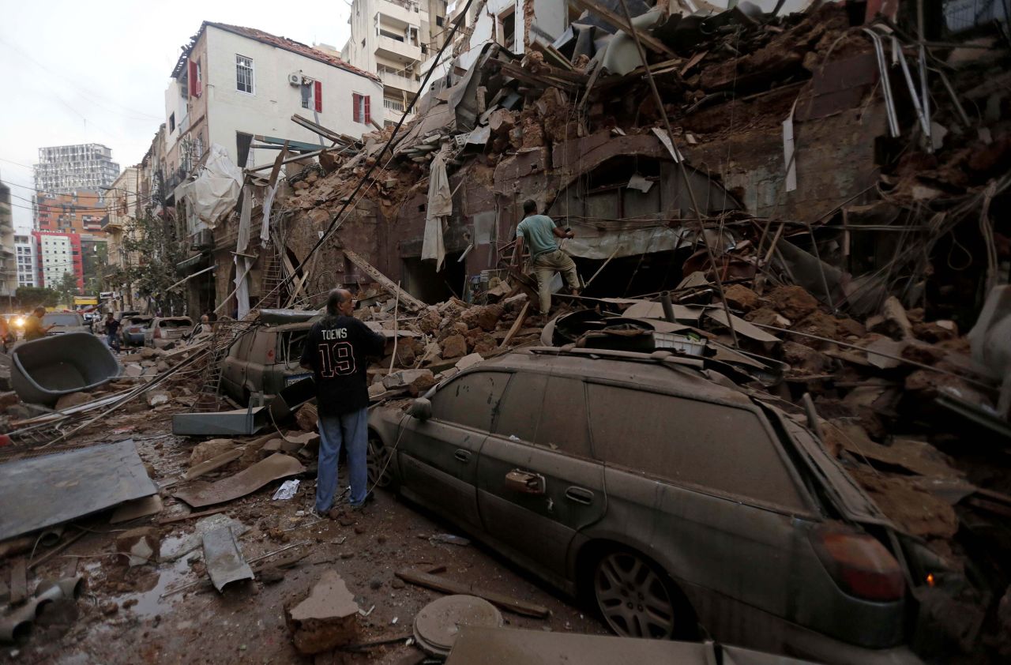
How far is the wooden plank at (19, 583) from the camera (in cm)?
292.2
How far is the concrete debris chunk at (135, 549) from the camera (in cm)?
342.8
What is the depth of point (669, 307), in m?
5.047
